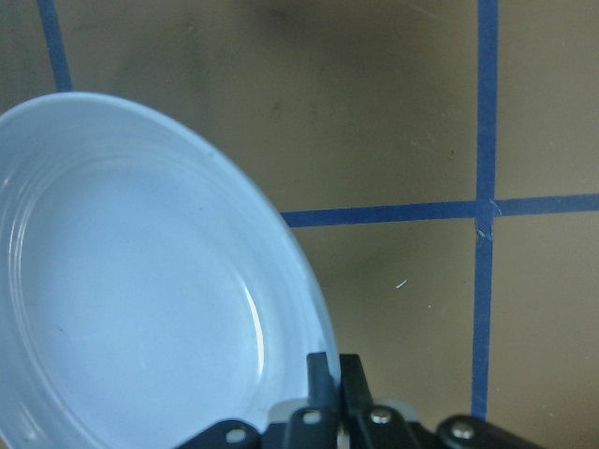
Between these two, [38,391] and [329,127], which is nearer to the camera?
[38,391]

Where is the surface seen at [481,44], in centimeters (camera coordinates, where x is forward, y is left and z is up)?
(22.5, -9.3, 9.4)

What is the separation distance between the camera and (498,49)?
22.5 centimetres

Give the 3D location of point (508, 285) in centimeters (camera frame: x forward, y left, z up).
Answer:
(25.9, -12.3, -3.7)

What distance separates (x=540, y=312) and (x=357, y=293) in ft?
0.36

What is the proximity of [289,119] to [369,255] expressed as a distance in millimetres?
94

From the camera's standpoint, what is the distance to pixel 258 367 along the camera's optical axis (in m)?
0.17

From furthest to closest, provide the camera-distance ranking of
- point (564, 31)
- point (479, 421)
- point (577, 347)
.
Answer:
1. point (577, 347)
2. point (564, 31)
3. point (479, 421)

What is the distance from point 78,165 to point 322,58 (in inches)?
5.42

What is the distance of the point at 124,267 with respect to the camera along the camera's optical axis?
17.2cm

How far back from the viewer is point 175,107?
0.831 feet

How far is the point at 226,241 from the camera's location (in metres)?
0.16

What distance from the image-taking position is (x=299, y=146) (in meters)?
0.25

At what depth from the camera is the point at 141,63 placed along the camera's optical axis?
0.815ft

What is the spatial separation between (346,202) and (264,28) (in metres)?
0.11

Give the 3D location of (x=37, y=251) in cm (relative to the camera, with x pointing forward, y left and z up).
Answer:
(18.1, 11.0, -1.1)

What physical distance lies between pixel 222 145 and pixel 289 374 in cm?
14.5

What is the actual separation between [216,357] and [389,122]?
154 mm

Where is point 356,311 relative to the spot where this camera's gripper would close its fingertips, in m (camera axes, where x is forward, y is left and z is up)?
(0.115, -0.023, 0.003)

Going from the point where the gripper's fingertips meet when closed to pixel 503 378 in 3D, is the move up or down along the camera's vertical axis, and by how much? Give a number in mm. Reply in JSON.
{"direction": "down", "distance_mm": 40}

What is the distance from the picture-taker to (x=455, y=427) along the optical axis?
106 mm

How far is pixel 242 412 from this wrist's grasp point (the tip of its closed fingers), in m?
0.04

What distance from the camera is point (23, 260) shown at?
0.18 m

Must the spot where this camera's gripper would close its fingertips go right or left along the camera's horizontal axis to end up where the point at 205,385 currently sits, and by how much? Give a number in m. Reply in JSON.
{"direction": "left", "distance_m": 0.050}

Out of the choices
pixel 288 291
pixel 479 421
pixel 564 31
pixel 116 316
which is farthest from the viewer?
pixel 564 31

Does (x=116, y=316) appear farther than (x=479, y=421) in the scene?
Yes

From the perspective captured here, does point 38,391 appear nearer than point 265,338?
No
